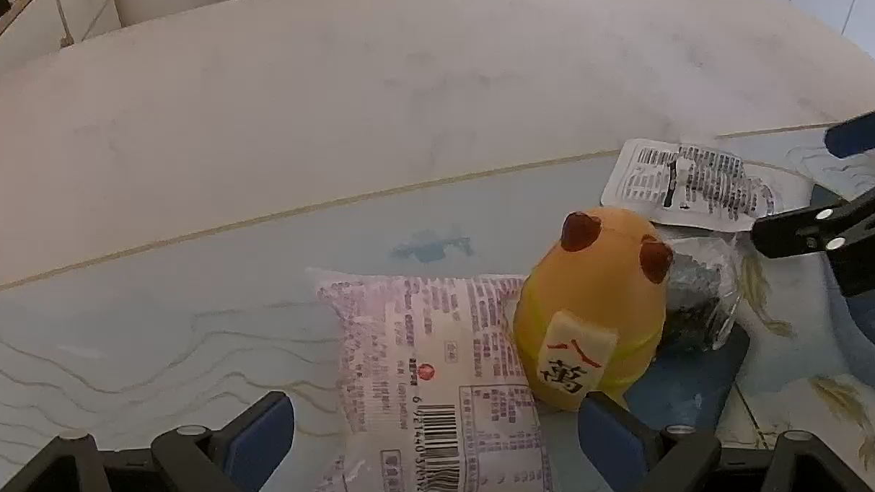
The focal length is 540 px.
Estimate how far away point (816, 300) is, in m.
0.221
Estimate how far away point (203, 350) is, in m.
0.200
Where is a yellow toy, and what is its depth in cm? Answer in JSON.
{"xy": [592, 306], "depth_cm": 14.3}
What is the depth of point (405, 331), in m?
0.158
